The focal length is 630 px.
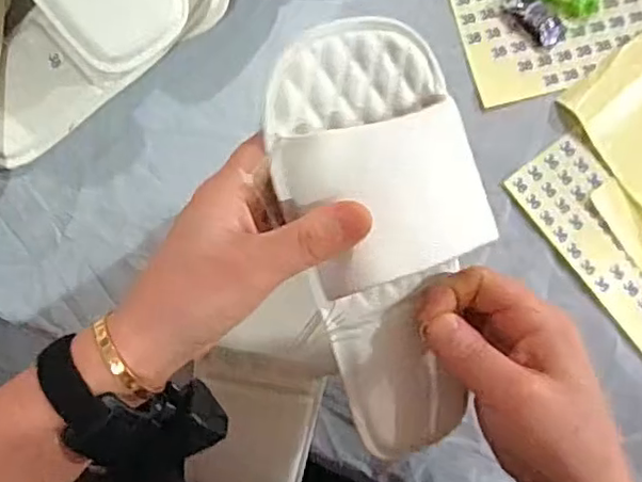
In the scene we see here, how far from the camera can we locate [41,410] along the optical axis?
0.908 ft

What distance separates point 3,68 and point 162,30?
119mm

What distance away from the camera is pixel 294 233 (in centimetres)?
27.8

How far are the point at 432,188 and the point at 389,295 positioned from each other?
6.5cm

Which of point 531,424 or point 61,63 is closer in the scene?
point 531,424

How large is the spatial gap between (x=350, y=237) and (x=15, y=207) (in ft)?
0.851

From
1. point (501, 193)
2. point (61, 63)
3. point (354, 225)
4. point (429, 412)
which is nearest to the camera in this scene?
point (354, 225)

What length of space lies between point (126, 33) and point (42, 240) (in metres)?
0.149

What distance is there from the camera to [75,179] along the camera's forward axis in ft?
1.364

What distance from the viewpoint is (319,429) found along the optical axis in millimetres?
428

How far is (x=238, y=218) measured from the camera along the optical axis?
29.5 cm

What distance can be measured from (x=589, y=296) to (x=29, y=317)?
14.90 inches

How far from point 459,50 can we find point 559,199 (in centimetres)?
12.3

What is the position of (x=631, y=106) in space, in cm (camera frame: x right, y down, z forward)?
(20.0, -8.9, 49.4)

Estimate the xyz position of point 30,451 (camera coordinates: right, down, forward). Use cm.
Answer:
(-13.9, 10.1, 27.4)

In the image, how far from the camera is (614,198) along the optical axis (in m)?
0.487

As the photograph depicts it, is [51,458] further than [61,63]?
No

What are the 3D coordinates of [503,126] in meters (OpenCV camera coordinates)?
(0.117, -0.077, 0.478)

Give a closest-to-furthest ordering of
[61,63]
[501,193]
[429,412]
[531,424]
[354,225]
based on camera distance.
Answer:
[354,225], [531,424], [429,412], [61,63], [501,193]

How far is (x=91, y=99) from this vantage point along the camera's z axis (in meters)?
0.417

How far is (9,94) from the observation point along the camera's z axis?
0.405 metres

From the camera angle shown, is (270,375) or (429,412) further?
(270,375)

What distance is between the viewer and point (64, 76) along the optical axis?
41.3 centimetres
